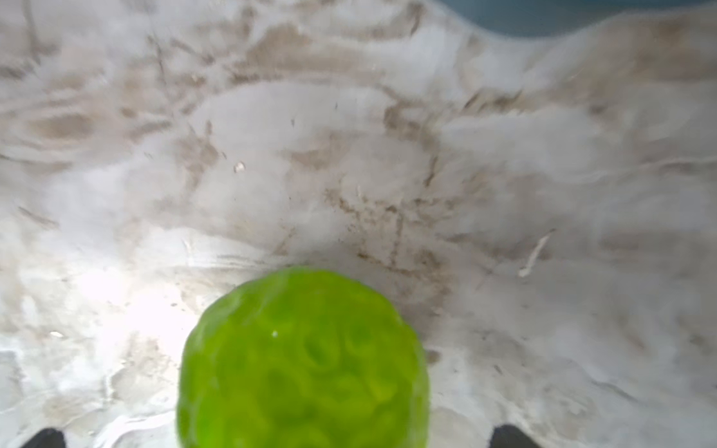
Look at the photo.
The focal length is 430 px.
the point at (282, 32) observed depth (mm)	155
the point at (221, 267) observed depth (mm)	161
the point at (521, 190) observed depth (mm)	165
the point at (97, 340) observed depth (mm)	161
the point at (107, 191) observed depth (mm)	156
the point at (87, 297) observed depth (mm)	159
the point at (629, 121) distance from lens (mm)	165
